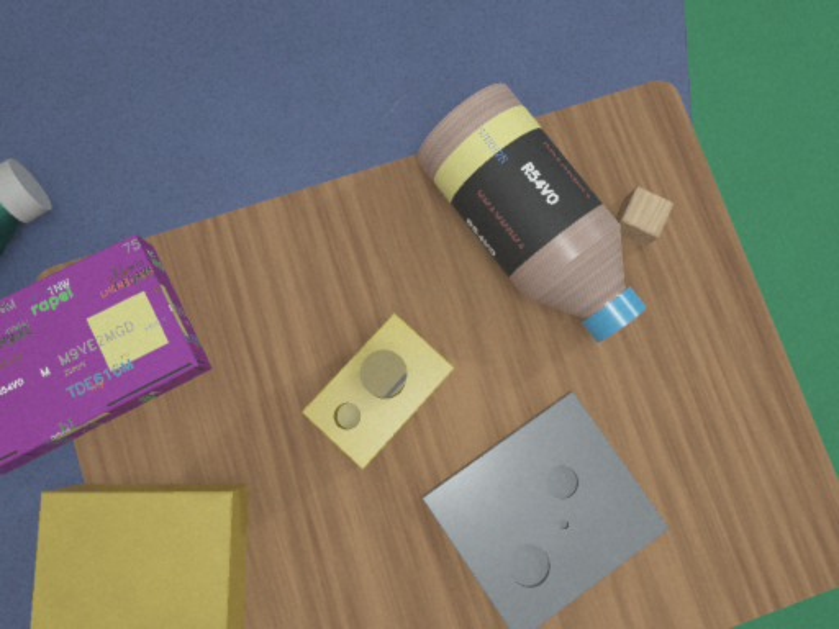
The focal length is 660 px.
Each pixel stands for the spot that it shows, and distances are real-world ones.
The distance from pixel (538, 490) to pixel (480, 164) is 168 millimetres.
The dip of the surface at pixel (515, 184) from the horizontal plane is 15 degrees.
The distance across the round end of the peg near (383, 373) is 19 millimetres.
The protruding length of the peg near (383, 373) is 39 millimetres.
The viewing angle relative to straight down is 9 degrees.
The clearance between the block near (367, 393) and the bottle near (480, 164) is 55 millimetres.
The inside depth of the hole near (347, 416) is 18 millimetres.
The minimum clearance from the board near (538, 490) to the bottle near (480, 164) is 30 millimetres.
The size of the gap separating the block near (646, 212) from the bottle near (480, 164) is 10 millimetres.
